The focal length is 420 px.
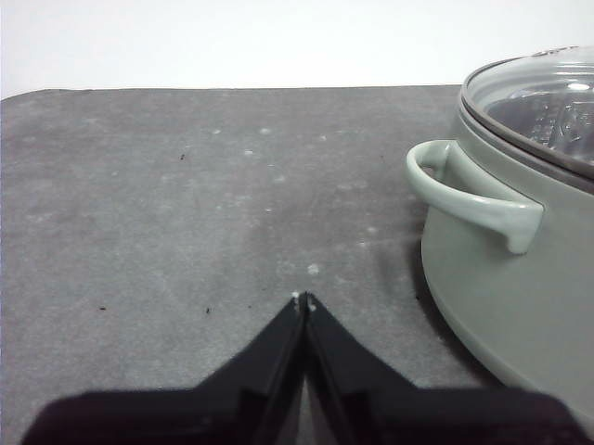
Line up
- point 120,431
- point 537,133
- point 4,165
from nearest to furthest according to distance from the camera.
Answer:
point 120,431 < point 537,133 < point 4,165

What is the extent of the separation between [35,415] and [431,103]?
62.7 centimetres

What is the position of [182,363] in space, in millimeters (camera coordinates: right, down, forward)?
(-74, 86, 258)

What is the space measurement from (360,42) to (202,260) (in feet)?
1.75

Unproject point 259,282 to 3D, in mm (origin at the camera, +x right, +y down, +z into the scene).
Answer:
(-34, 45, 320)

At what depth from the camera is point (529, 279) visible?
0.613 ft

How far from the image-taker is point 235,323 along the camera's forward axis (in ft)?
0.94

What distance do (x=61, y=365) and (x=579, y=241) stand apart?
28.3 centimetres

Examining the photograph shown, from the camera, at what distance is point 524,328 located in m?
0.20

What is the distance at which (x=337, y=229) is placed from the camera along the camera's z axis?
1.239ft

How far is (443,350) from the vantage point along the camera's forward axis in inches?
10.42

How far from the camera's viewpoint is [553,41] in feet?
2.40

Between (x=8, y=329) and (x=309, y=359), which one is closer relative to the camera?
(x=309, y=359)

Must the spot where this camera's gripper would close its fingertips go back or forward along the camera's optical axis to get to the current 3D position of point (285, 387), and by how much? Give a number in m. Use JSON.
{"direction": "back", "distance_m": 0.042}

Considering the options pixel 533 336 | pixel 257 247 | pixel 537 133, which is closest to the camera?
pixel 533 336

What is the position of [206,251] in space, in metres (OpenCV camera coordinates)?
(-0.081, 0.024, 0.351)

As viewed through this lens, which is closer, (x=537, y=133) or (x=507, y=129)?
(x=507, y=129)

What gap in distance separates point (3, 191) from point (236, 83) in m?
0.42

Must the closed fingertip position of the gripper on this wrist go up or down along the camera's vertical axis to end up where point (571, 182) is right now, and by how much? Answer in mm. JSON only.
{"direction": "up", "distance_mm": 43}

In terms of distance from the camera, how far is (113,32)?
697 millimetres

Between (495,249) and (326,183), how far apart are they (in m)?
0.27

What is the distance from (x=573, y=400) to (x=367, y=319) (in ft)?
0.42

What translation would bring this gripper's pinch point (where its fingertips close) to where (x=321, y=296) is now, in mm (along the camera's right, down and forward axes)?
(13, 27, 174)

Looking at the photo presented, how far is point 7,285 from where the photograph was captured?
0.32 meters

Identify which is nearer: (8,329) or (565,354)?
(565,354)

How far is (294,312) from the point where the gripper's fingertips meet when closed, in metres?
0.02

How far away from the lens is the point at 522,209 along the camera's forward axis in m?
0.17
